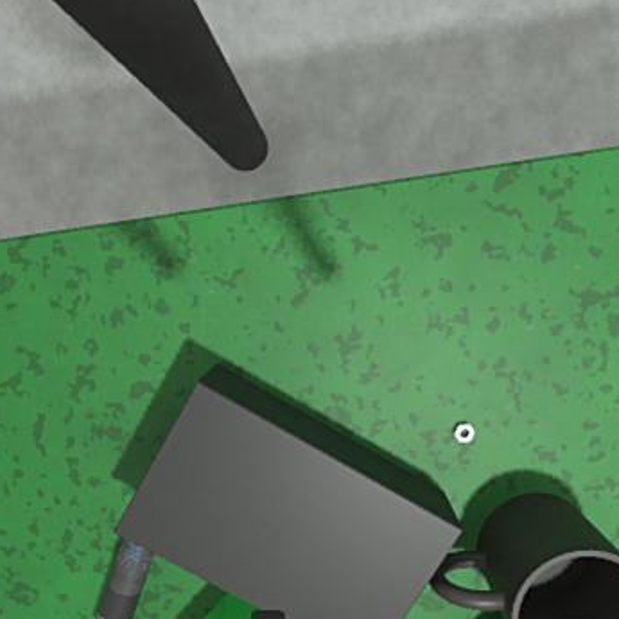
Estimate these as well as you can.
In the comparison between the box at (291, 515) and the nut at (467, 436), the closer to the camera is the box.
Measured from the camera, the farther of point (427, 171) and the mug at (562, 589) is point (427, 171).
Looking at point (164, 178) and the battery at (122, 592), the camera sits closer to the battery at (122, 592).
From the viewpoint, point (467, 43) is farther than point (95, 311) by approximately 84.4 cm.
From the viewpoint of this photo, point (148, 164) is 124.7 cm away.
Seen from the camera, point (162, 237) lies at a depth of 36.2 cm.
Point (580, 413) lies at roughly 36.2 cm from the camera.
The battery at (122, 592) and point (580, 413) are 29.0 cm apart.
